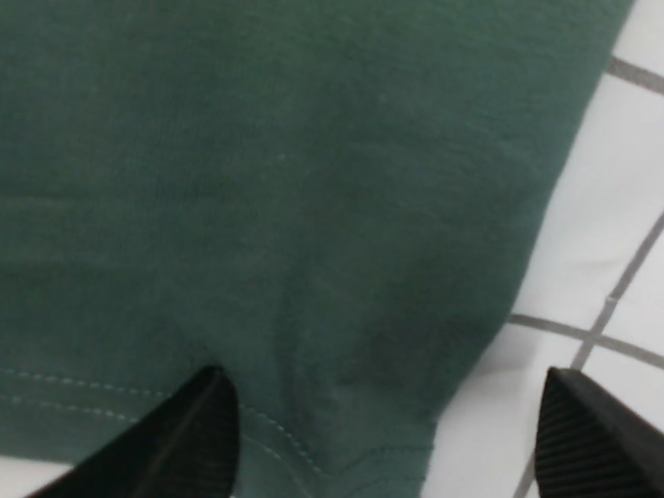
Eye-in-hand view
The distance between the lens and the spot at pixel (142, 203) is 0.104 m.
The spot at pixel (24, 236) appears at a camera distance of 0.106 m.
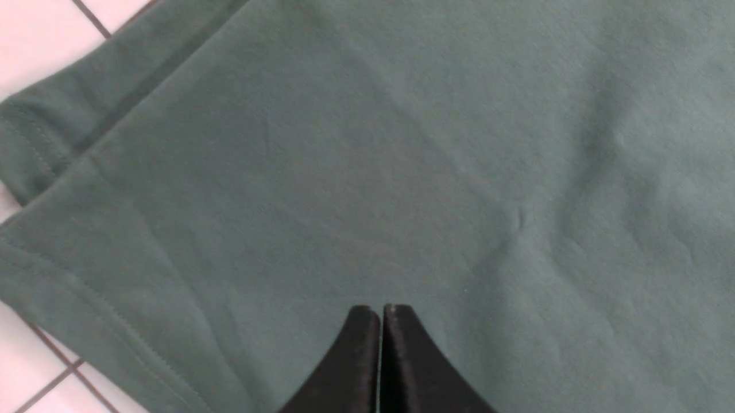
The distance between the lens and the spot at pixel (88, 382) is 0.196 m.
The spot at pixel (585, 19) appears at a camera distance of 0.173 m.
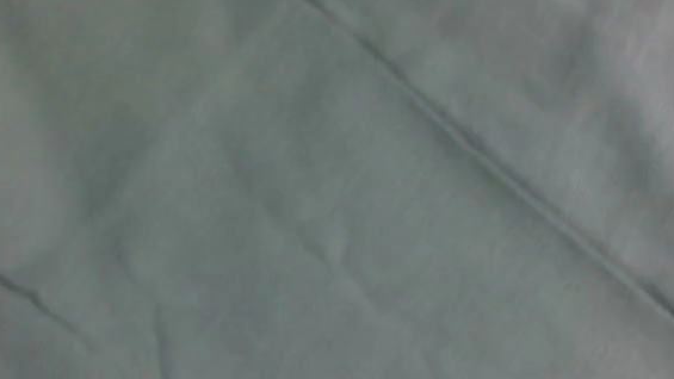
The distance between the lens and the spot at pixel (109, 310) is 0.270 m.
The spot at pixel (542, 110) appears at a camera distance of 0.279 m.
